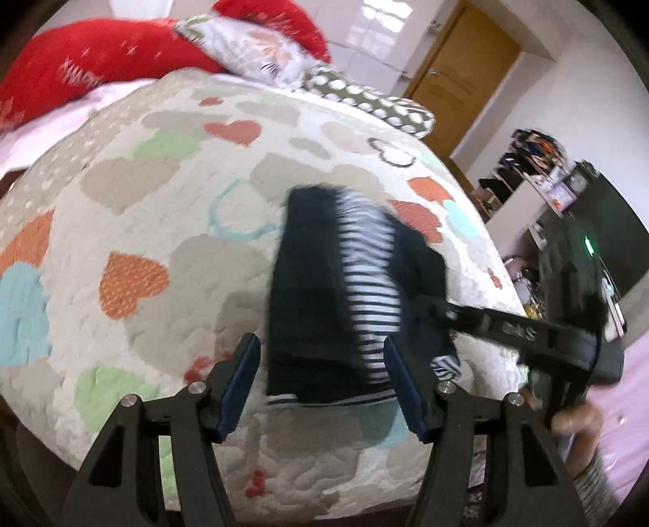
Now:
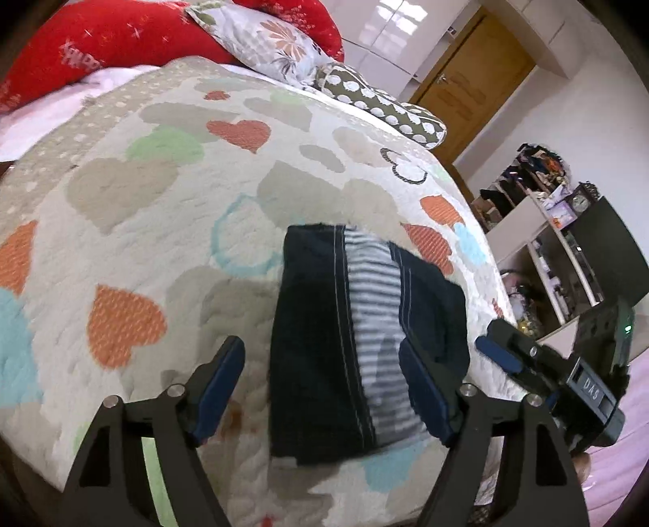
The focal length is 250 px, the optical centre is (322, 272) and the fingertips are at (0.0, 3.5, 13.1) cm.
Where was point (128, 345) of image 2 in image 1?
[135, 298]
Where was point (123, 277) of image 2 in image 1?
[131, 246]
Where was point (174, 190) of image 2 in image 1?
[176, 179]
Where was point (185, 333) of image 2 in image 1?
[186, 285]
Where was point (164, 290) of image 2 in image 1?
[168, 254]
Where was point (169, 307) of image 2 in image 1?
[172, 266]
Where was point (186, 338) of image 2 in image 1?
[186, 289]
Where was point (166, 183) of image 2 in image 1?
[169, 174]
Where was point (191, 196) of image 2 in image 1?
[191, 183]
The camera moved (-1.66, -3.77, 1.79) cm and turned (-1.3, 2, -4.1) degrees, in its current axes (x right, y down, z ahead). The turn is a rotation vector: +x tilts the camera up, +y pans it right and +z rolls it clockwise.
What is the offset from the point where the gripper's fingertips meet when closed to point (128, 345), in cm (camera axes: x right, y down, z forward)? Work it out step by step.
In image 1: (135, 298)
Lens distortion: too large to triangulate
Estimated depth ≈ 11.1 cm
Right of the camera ≈ -11.5 cm
Down from the camera ≈ 4.4 cm
From the fingertips = (right, down, depth) - fingertips = (-11.5, 4.4, 11.1) - (0.0, 3.5, 13.1) = (-11.5, 0.9, -2.0) cm
Between the fingers? no
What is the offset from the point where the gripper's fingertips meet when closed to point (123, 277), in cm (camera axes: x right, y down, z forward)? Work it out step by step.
In image 1: (131, 246)
Lens distortion: too large to triangulate
Estimated depth ≈ 12.9 cm
Right of the camera ≈ -13.4 cm
Down from the camera ≈ 0.4 cm
From the fingertips = (right, down, depth) - fingertips = (-13.4, 0.4, 12.9) - (0.0, 3.5, 13.1) = (-13.4, -3.1, -0.2) cm
Between the fingers? no
